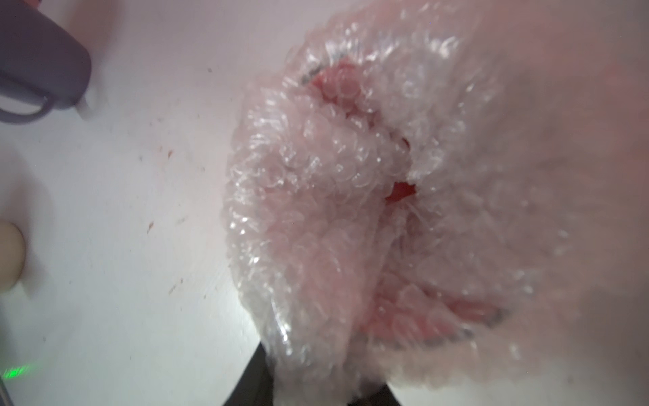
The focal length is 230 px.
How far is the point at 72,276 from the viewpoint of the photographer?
0.218 m

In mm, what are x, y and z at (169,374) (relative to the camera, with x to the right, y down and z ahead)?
(-115, 127, 179)

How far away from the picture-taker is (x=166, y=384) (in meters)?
0.179

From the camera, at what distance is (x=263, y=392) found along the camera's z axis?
0.063m

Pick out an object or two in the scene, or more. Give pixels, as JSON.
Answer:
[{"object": "red mug", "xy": [400, 191]}]

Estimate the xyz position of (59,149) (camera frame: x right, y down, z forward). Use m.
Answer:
(-0.270, -0.053, 0.240)

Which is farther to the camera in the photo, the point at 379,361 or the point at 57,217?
the point at 57,217

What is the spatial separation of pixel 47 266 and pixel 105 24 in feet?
0.796

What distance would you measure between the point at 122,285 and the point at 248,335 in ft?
0.419

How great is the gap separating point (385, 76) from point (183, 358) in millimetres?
223

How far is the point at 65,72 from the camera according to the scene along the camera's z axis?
8.85 inches

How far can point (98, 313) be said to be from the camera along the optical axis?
20.4 centimetres

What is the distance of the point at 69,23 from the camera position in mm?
259

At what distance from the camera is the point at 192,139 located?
196 millimetres

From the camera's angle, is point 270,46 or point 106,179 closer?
point 270,46

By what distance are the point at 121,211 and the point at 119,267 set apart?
0.155ft

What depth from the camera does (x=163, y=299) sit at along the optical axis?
18.8 cm
